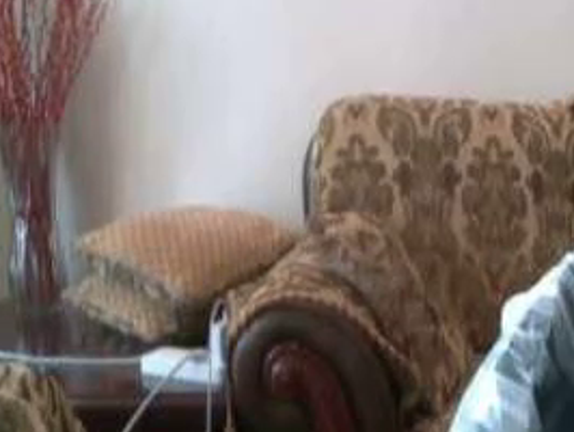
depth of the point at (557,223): 1.8 m
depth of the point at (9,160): 2.1 m
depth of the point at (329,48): 2.2 m
